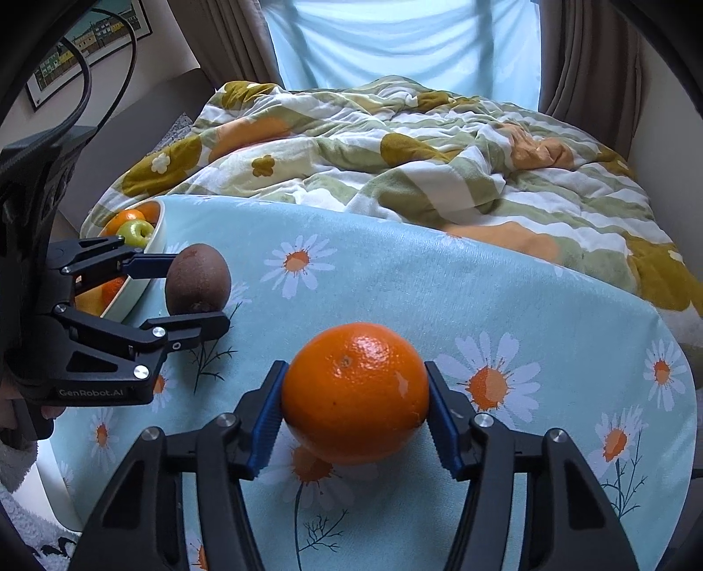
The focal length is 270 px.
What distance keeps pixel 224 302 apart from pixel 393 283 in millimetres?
105

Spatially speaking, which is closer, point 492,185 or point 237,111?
point 492,185

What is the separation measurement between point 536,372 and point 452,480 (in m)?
0.07

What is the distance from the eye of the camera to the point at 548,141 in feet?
1.58

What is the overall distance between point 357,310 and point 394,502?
0.11 m

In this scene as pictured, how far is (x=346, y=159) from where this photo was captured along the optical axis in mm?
554

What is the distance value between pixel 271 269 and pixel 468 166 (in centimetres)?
38.2

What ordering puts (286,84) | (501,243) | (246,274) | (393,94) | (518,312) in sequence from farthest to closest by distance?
(286,84) > (393,94) > (501,243) > (246,274) > (518,312)

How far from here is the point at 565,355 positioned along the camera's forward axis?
11.7cm

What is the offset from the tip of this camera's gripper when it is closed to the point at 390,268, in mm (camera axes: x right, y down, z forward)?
(23, -56, 40)

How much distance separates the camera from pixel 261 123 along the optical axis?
641mm

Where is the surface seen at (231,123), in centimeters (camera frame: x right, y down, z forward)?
(-37.5, -54.7, 64.2)

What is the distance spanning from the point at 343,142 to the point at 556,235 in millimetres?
496

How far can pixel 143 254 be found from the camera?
14.5cm

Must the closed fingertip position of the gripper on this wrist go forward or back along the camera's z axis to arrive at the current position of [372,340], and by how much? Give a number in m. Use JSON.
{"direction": "back", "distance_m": 0.034}

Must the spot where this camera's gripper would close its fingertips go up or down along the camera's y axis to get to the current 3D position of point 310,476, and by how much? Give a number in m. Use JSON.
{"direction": "down", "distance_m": 0.051}

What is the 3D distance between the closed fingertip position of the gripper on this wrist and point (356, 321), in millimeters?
35

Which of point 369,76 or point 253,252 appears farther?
point 369,76

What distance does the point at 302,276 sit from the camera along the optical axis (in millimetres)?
179

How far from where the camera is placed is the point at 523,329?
0.430 ft

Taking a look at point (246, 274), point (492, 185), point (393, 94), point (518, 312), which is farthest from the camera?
point (393, 94)

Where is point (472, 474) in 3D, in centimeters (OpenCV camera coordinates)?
(3.5, 5.0, 6.0)

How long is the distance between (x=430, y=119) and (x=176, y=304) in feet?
2.73

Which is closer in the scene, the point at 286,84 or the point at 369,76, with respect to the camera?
the point at 369,76

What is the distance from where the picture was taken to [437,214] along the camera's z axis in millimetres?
401

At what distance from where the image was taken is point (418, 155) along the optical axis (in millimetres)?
488

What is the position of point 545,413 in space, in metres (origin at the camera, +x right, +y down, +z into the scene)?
(0.100, 0.059, 0.105)
